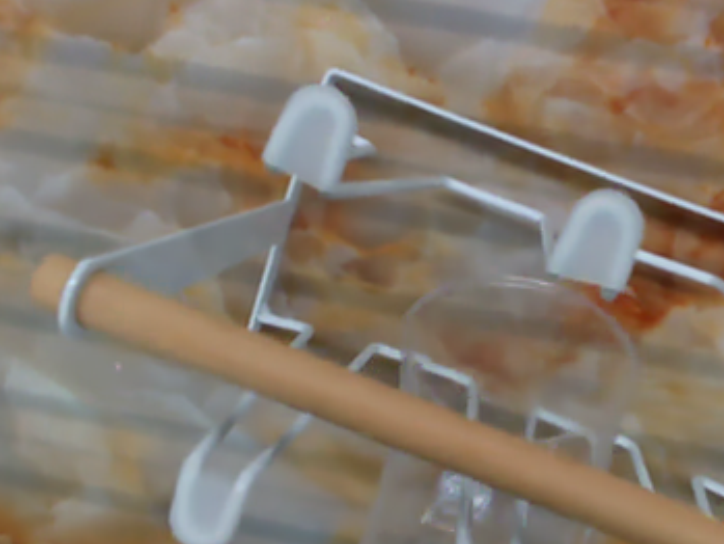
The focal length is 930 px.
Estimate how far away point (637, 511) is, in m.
0.22
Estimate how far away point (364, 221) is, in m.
0.41
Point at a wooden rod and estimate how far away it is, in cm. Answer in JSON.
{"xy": [179, 333], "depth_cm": 22.6}
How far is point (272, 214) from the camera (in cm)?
37.2
